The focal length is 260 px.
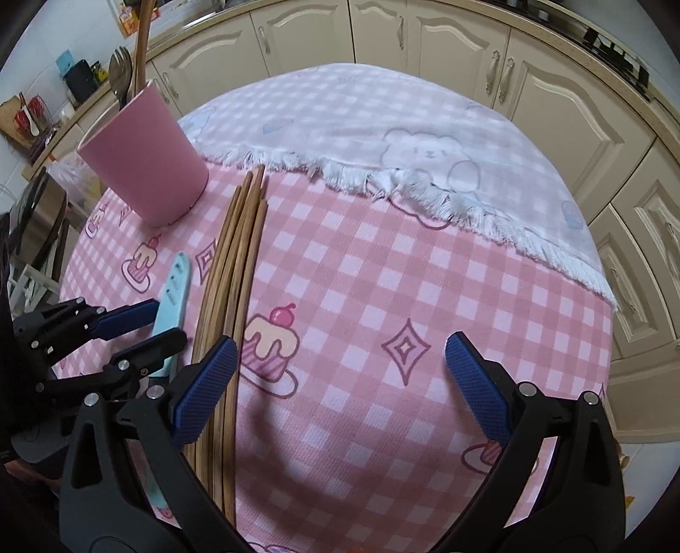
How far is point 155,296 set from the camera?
0.164 metres

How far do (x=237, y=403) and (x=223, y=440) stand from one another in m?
0.026

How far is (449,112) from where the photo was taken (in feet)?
0.689

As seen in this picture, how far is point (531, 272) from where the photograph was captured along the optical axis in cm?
13.8

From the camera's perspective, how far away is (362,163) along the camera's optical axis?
0.186 metres

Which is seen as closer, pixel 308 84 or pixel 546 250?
pixel 546 250

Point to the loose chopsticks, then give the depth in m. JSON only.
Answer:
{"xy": [233, 272], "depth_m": 0.155}

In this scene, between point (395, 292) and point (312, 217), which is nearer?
point (395, 292)

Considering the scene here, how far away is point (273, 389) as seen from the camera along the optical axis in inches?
5.08

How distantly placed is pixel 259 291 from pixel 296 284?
0.078 ft

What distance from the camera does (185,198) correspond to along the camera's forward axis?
0.617 feet

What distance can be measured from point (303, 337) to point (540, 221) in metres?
0.180

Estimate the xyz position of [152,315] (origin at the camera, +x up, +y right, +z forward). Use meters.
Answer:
(-0.038, -0.136, 0.150)

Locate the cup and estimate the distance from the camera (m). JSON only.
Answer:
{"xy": [144, 169], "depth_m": 0.143}

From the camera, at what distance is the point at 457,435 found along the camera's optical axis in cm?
10.6

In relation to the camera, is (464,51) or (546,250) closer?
(546,250)

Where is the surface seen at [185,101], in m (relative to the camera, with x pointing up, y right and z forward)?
(0.686, -0.673, 0.821)

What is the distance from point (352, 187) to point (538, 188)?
0.151 meters

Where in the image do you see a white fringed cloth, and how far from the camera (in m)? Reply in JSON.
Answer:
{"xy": [382, 141], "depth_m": 0.196}

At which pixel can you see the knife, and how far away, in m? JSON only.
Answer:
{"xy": [171, 293], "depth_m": 0.153}

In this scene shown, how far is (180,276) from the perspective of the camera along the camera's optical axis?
0.527 ft
